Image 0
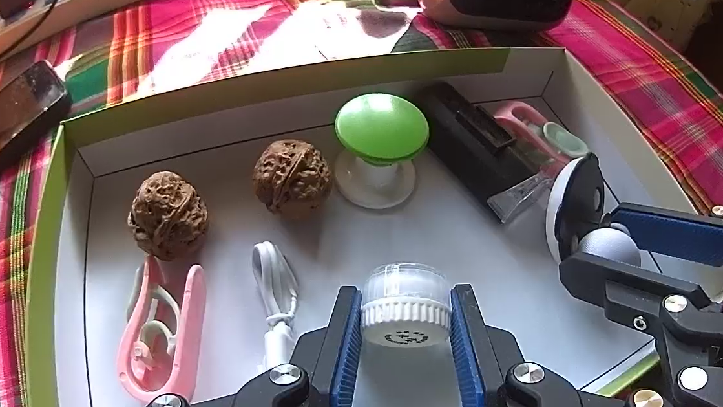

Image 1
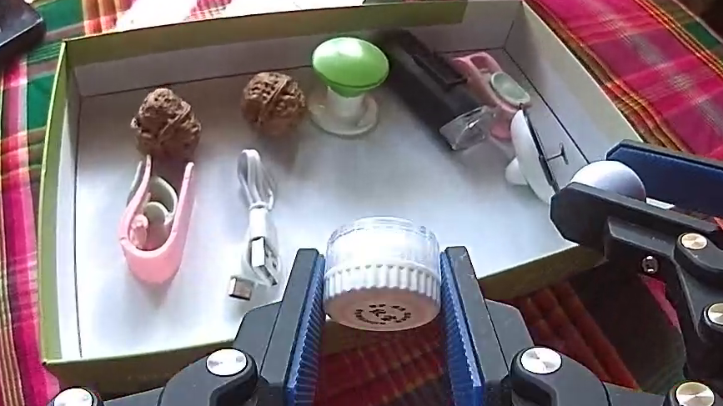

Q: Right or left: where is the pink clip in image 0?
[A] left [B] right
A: [A] left
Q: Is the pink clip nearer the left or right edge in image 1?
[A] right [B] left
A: [B] left
